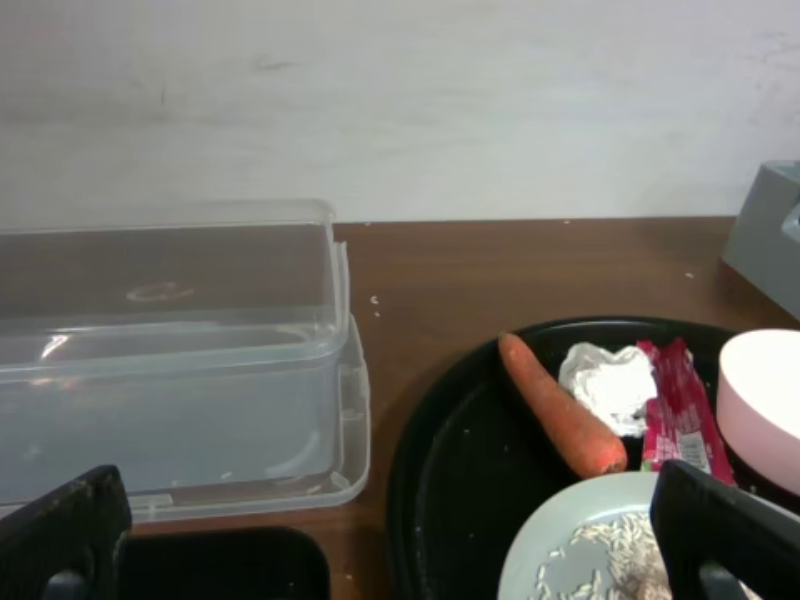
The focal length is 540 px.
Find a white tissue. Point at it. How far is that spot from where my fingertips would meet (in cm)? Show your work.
Where the fingertips would meet: pixel (392, 492), depth ≈ 9.5 cm
White tissue: pixel (605, 377), depth ≈ 34.2 cm
Forward = object depth − fingertip depth = 34.2 − 9.5 = 24.7 cm
Right of the fingertips ≈ 13.3 cm
Down from the fingertips ≈ 1.5 cm
Distance = √(forward² + right² + down²) = √(24.7² + 13.3² + 1.5²) = 28.1 cm
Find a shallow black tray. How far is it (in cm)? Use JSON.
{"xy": [480, 469], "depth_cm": 31.6}
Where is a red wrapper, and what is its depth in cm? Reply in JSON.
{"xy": [680, 422], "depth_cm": 33.6}
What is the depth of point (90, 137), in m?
0.55
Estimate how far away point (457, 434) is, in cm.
33.8
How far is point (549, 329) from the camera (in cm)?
40.9
